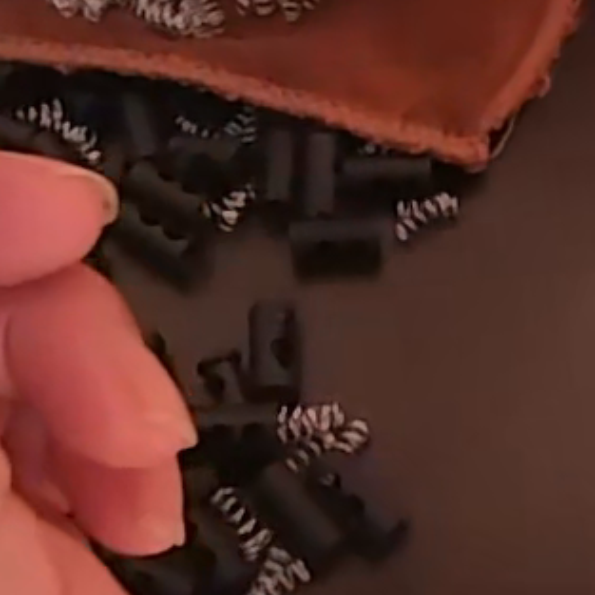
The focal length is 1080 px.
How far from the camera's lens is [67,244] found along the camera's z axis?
12.6 centimetres

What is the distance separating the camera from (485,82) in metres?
0.227

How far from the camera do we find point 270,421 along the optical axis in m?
0.192

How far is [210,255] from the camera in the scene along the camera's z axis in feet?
0.744

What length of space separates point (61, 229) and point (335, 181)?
4.02 inches

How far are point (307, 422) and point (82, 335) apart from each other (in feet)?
0.249

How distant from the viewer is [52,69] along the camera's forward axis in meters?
0.234

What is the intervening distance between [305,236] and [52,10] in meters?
0.083

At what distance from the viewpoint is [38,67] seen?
0.234m

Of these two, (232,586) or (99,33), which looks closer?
(232,586)

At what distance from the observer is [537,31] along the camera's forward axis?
235mm

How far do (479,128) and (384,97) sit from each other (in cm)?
2.1

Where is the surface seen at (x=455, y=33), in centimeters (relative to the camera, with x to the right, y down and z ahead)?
(3.5, -5.8, 23.6)

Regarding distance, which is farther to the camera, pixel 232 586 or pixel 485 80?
pixel 485 80

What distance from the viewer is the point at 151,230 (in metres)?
0.217

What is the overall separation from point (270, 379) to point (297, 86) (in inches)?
2.53

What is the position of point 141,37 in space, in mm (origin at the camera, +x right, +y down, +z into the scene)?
(-34, -57, 238)

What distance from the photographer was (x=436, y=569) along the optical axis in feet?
1.265

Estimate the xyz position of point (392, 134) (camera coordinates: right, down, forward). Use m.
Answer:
(0.019, -0.033, 0.219)
